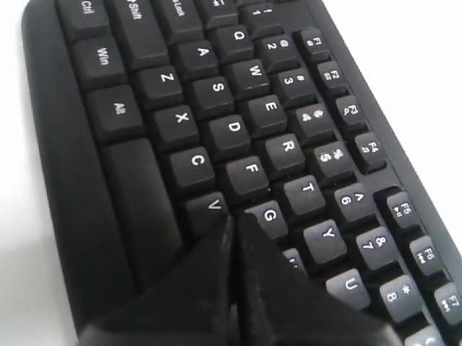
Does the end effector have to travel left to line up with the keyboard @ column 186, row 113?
yep
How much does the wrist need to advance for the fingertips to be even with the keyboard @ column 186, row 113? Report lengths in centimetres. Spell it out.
four centimetres
